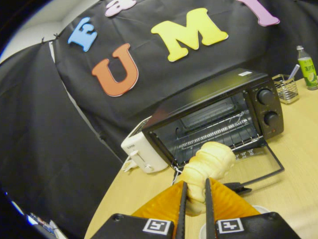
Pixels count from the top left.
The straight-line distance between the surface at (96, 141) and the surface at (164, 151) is 28 inches.
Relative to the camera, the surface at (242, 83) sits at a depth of 10 inches.
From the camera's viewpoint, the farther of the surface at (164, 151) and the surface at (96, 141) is the surface at (96, 141).
